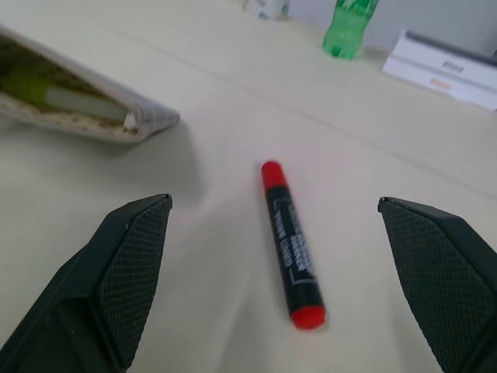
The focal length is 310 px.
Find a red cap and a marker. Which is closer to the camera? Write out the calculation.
Red cap: pixel (273, 176), depth: about 21.4 cm
Marker: pixel (304, 302), depth: about 14.6 cm
Compare the depths: 14.6 < 21.4
Closer: marker
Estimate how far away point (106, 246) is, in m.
0.064
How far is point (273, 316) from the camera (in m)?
0.154
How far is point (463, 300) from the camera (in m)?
0.063
